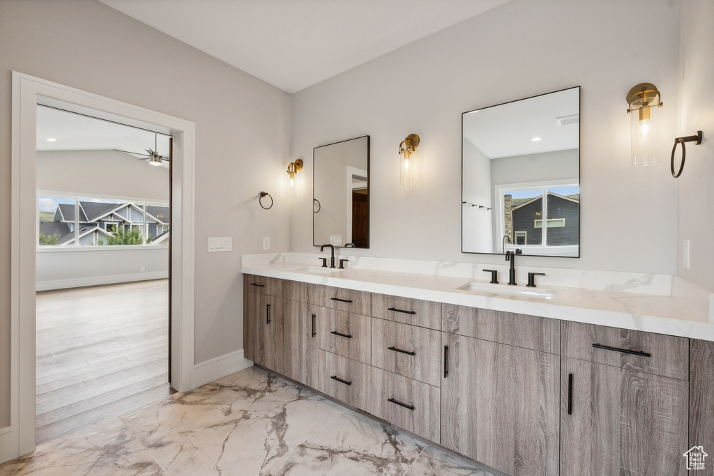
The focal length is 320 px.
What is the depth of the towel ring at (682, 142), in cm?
131.2
